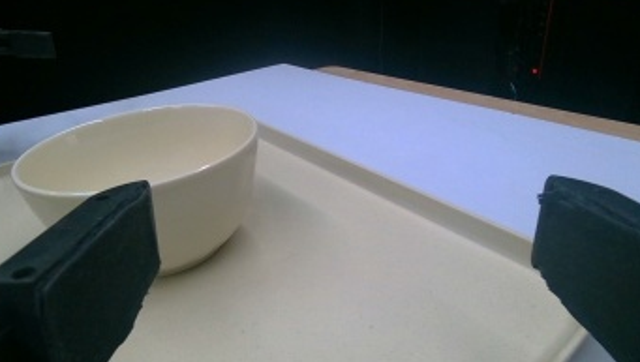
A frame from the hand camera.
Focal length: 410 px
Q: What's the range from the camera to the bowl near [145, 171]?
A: The depth is 267 millimeters.
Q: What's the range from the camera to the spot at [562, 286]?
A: The depth is 82 millimeters.
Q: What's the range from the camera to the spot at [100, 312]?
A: The depth is 69 millimeters.
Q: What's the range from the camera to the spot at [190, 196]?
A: The depth is 175 millimeters.
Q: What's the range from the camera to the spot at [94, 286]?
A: The depth is 67 millimeters.
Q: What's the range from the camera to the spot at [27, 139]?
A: The depth is 425 millimeters.
